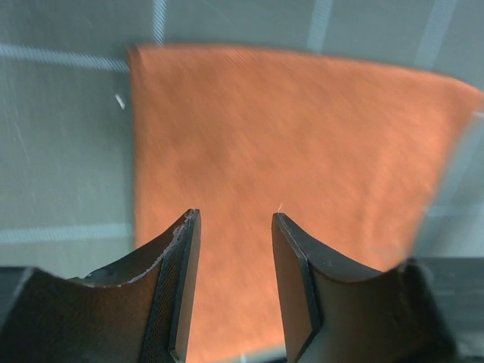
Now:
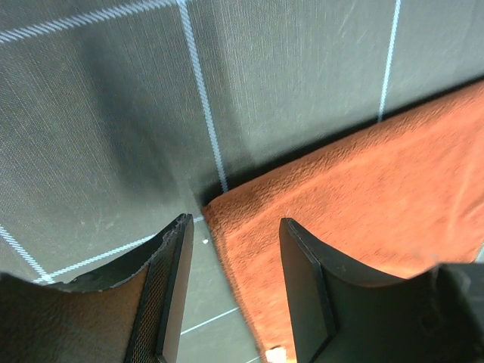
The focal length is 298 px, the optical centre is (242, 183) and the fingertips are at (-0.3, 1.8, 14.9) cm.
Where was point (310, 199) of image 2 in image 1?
[238, 106]
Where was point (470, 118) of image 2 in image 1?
[388, 96]
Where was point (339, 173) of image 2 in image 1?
[268, 88]
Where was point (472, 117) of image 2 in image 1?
[389, 96]
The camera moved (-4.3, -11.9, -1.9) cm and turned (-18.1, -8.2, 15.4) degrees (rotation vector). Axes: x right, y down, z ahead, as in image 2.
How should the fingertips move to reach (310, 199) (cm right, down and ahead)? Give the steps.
In image 1: (238, 106)
Lens distortion: small
Corrected for the turn = (238, 106) rotated by (18.1, 8.2, -15.4) degrees = (246, -8)
Shift in y = -8 - 199 = -207 px
Pixels from centre = -8 - 183 = -191 px
Depth = (focal length * move down - pixels from centre * move ahead) / shift = (298 * (-11.9) - (-191) * (-1.9)) / (-207) = (-3546.2 - 362.9) / (-207) = -3909.1 / (-207) = 18.9 cm
Right of the camera = (x - centre x) * depth / focal length = (310 - 242) * 18.9 / 298 = 4.3 cm
Down from the camera = (y - centre y) * depth / focal length = (199 - 183) * 18.9 / 298 = 1.0 cm
From the fingertips = (right, down, depth) - fingertips = (4.3, 1.0, 18.9) - (-0.3, 1.8, 14.9) = (4.6, -0.8, 4.0) cm
Between the fingers? no
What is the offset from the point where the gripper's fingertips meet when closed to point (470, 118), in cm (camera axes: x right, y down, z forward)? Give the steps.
In image 1: (388, 96)
Lens distortion: small
Corrected for the turn = (388, 96) rotated by (18.1, 8.2, -15.4) degrees = (429, -92)
Shift in y = -92 - 118 = -210 px
Pixels from centre = -92 - 183 = -275 px
Depth = (focal length * move down - pixels from centre * move ahead) / shift = (298 * (-11.9) - (-275) * (-1.9)) / (-210) = (-3546.2 - 522.5) / (-210) = -4068.7 / (-210) = 19.4 cm
Right of the camera ≈ 15.1 cm
Down from the camera ≈ -4.3 cm
From the fingertips = (right, down, depth) - fingertips = (15.1, -4.3, 19.4) - (-0.3, 1.8, 14.9) = (15.4, -6.1, 4.5) cm
Between the fingers? no
